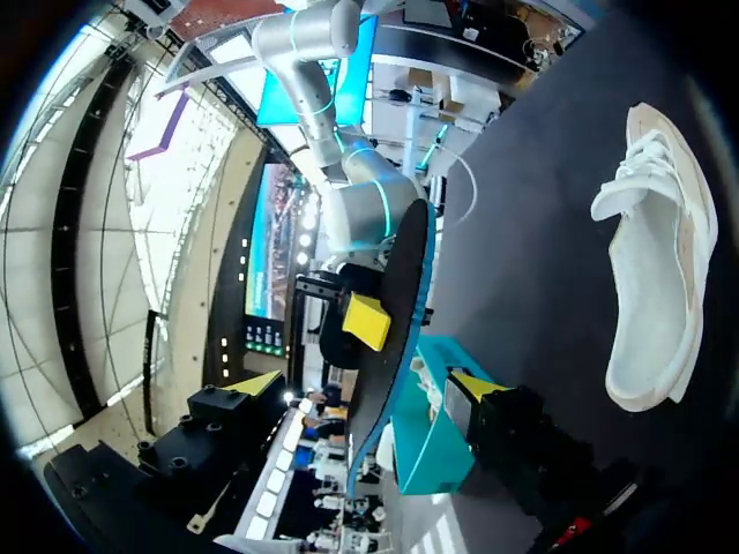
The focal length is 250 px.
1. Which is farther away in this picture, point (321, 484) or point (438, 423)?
Point (321, 484), it's more distant.
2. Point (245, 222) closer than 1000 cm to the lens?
yes
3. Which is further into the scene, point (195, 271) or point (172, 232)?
That's point (195, 271).
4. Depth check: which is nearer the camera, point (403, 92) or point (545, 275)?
That would be point (545, 275).
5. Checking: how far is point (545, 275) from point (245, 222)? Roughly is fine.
Estimated: 686 cm.
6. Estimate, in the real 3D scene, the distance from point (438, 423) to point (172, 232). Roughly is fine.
They're about 595 cm apart.
